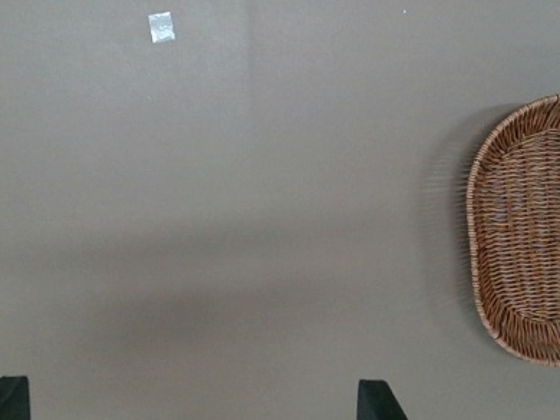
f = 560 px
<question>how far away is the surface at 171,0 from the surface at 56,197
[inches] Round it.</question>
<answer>About 10 inches.</answer>
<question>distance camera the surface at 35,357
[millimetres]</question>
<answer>About 605 millimetres.</answer>
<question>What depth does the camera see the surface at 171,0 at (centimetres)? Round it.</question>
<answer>About 56 centimetres.</answer>
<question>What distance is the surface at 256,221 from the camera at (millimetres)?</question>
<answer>About 615 millimetres.</answer>
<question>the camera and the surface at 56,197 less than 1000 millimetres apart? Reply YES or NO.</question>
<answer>YES.</answer>
